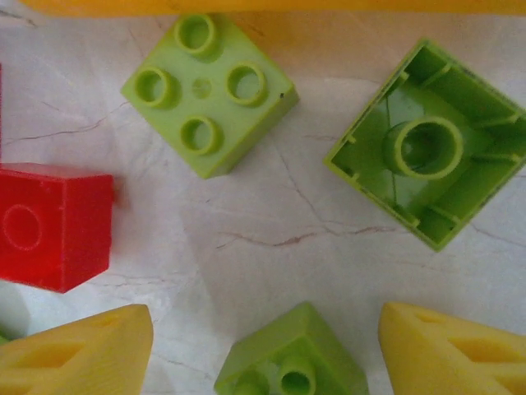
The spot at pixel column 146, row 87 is 1.8 centimetres above the table.
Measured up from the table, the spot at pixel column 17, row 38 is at 0.0 centimetres.
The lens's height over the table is 9.5 centimetres.
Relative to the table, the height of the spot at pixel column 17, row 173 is 2.4 centimetres.
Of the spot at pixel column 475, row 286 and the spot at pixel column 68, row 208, the spot at pixel column 475, row 286 is lower.
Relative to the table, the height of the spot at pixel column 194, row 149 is 2.0 centimetres.
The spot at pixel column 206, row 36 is 2.0 centimetres above the table.
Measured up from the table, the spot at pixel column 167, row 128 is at 1.9 centimetres.
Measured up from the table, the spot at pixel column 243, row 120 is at 1.9 centimetres.
